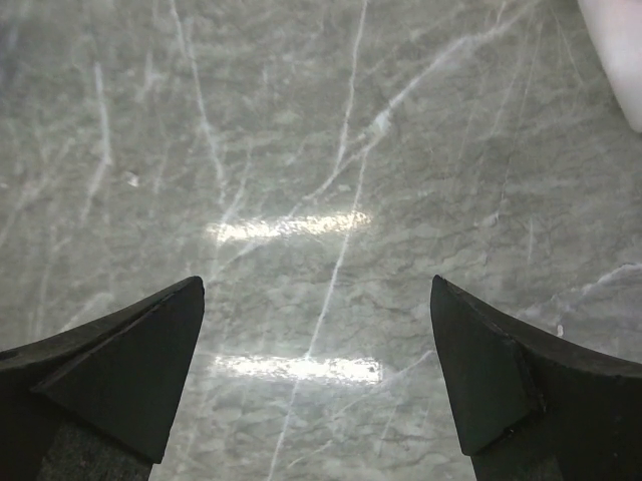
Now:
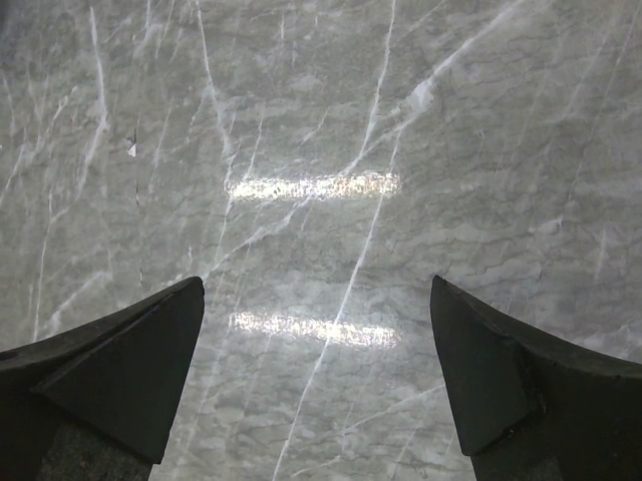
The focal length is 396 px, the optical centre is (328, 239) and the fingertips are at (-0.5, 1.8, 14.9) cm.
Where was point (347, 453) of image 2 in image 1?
[337, 437]
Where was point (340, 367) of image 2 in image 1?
[327, 357]
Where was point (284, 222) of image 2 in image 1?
[272, 234]
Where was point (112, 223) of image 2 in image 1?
[114, 247]
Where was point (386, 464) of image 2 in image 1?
[373, 442]
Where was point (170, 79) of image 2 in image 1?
[168, 119]
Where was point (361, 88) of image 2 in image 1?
[333, 119]
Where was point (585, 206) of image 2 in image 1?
[514, 202]
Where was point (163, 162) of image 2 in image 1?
[162, 190]
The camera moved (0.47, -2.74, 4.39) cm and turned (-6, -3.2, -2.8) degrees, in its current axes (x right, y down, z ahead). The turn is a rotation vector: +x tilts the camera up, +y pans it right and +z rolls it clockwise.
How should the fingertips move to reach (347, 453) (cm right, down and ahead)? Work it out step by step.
Match in image 1: (337, 437)
Lens distortion: small
With the camera's turn undone = (337, 437) rotated by (6, 3.2, 2.8) degrees = (350, 389)
Disparity in y = 389 - 453 = -64 px
Pixels from centre = 389 - 239 = 150 px
Depth = (focal length · move down - pixels from centre · move ahead) / disparity = (396 · (-2.74) - 150 · 4.39) / (-64) = (-1085.04 - 658.5) / (-64) = -1743.54 / (-64) = 27.2 cm
Right of the camera ≈ 1.3 cm
Down from the camera ≈ 14.9 cm
From the fingertips = (right, down, depth) - fingertips = (1.3, 14.9, 27.2) - (-0.5, 1.8, 14.9) = (1.8, 13.1, 12.3) cm
Between the fingers? no
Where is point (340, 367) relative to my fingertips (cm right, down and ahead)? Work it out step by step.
Match in image 1: (327, 357)
Lens distortion: small
With the camera's turn undone = (327, 357) rotated by (6, 3.2, 2.8) degrees = (344, 314)
Disparity in y = 314 - 367 = -53 px
Pixels from centre = 314 - 239 = 75 px
Depth = (focal length · move down - pixels from centre · move ahead) / disparity = (396 · (-2.74) - 75 · 4.39) / (-53) = (-1085.04 - 329.25) / (-53) = -1414.29 / (-53) = 26.7 cm
Right of the camera = (x - centre x) · depth / focal length = (340 - 328) · 26.7 / 396 = 0.8 cm
Down from the camera = (y - centre y) · depth / focal length = (367 - 239) · 26.7 / 396 = 8.6 cm
From the fingertips = (right, down, depth) - fingertips = (0.8, 8.6, 26.7) - (-0.5, 1.8, 14.9) = (1.3, 6.8, 11.8) cm
Between the fingers? no
